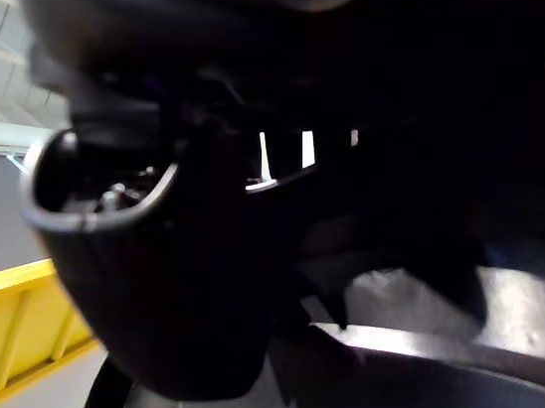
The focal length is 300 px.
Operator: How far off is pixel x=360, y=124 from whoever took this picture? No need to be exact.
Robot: around 6 cm
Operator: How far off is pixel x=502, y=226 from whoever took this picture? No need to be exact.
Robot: around 8 cm
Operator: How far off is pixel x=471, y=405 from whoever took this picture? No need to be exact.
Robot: around 7 cm
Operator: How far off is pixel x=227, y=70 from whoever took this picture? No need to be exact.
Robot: around 6 cm
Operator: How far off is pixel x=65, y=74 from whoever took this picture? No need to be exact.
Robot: around 6 cm
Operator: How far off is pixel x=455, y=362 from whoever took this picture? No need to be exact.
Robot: around 8 cm
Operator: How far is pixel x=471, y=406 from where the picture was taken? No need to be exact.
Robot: around 7 cm
